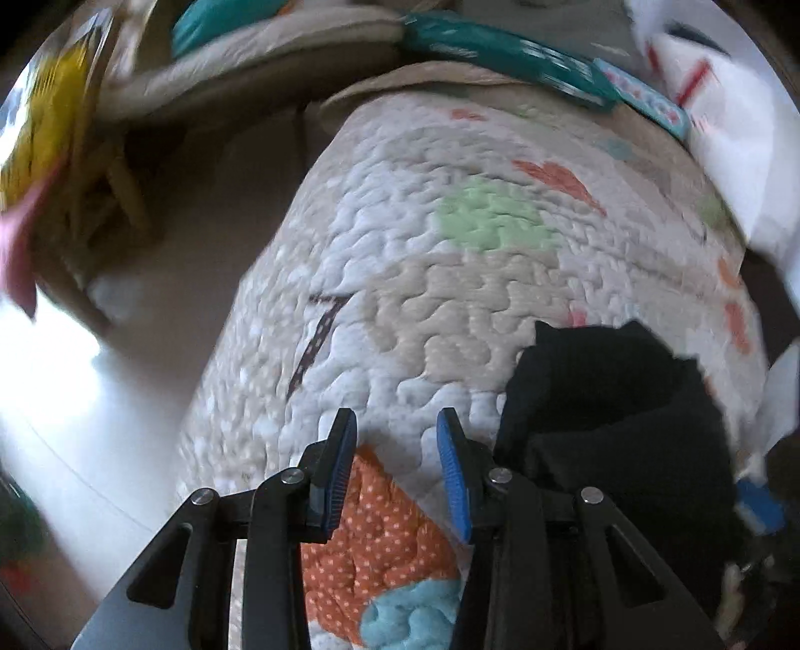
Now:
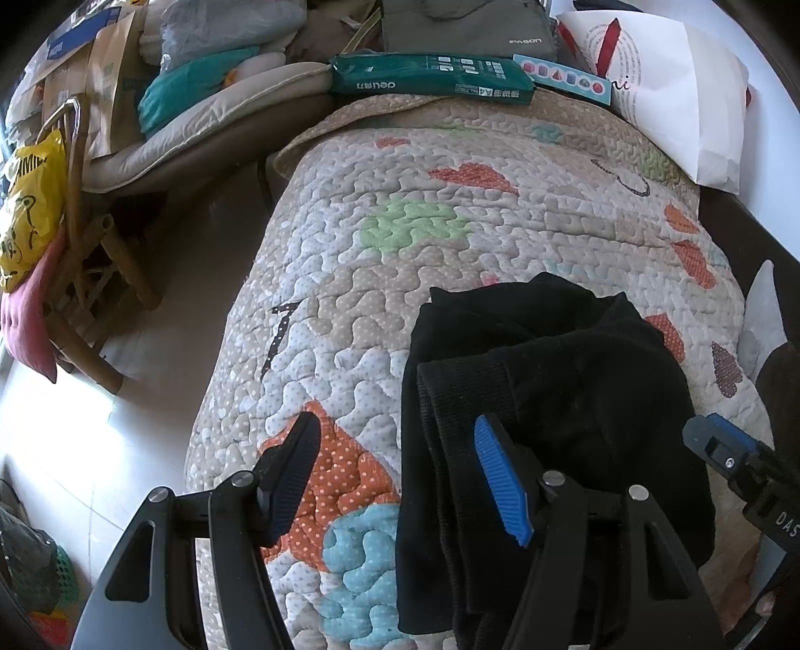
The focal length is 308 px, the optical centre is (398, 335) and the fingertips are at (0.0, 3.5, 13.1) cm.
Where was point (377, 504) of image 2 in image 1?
[433, 580]
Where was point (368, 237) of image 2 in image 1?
[447, 225]
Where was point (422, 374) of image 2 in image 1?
[543, 451]
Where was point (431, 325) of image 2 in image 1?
[548, 381]
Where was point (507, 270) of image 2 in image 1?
[593, 304]
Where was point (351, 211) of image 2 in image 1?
[422, 185]
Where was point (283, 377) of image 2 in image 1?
[321, 401]
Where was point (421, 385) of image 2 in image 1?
[535, 463]
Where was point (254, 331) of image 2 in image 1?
[280, 323]
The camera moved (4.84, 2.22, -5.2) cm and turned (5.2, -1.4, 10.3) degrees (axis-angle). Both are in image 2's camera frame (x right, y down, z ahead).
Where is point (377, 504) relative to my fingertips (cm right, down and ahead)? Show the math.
Match in image 1: (433, 580)
Lens distortion: too large to triangulate
Estimated depth ≈ 14.3 cm
Right of the camera ≈ -1.1 cm
Down from the camera ≈ 8.8 cm
Offset = (right, down, depth) − fingertips = (-1.1, 8.8, 14.3) − (0.0, 3.5, 13.1) = (-1.1, 5.3, 1.2) cm
If I closed now, would that point be between the fingertips? no
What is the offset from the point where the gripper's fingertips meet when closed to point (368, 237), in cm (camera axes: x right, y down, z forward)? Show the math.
Match in image 1: (447, 225)
Lens distortion: small
With the camera's turn undone = (447, 225) rotated by (-5.2, 1.4, -10.3) degrees = (436, 248)
Shift in x = 436 − 368 = 68 px
Pixels from centre = 436 − 398 = 38 px
Depth = (focal length × move right − pixels from centre × move ahead) ÷ shift = (308 × 4.84 − 38 × (-5.2)) ÷ 68 = (1490.72 − (-197.6)) ÷ 68 = 1688.32 ÷ 68 = 24.8 cm
Right of the camera ≈ -2.5 cm
Down from the camera ≈ -8.3 cm
Offset = (right, down, depth) − fingertips = (-2.5, -8.3, 24.8) − (0.0, 3.5, 13.1) = (-2.5, -11.8, 11.7) cm
If I closed now, would that point be between the fingertips? no
